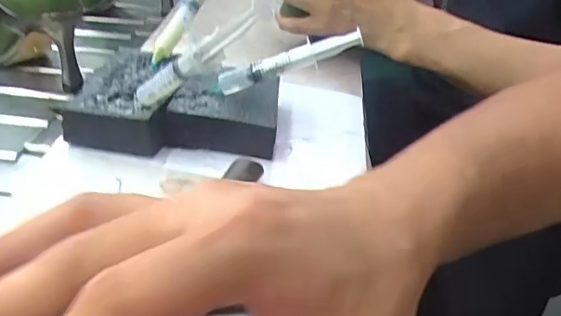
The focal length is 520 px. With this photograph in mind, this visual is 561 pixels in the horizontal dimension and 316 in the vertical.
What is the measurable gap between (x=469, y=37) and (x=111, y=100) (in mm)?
346

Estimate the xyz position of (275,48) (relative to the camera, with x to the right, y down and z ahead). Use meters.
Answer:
(-0.006, -0.133, 0.635)

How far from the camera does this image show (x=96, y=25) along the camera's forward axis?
2.646 feet

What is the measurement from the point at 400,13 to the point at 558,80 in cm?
24.1

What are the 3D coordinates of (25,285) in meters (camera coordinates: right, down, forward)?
(-0.075, 0.038, 0.153)

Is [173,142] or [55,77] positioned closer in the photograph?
[173,142]

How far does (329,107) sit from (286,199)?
0.372 meters

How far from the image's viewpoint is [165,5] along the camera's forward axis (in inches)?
32.87

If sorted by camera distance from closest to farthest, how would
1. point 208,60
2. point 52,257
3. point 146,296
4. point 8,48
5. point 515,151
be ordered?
1. point 146,296
2. point 52,257
3. point 515,151
4. point 208,60
5. point 8,48

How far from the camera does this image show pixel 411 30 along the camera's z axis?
53.3cm

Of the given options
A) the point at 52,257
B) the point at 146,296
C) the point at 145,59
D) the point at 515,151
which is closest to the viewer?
the point at 146,296

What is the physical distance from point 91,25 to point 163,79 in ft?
1.660

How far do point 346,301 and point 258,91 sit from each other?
286 millimetres

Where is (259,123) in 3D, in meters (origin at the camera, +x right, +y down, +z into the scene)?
(-0.016, -0.027, 0.401)

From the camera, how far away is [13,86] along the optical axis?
0.640 meters

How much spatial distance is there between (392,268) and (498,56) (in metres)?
0.416

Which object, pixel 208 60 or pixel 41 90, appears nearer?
pixel 208 60

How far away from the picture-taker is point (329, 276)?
16.2 cm

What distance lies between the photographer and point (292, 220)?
163 millimetres

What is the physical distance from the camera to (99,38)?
785 millimetres

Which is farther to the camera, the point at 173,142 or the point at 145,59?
the point at 145,59

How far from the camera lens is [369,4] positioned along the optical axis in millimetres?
538

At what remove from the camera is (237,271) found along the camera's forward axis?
0.150 m
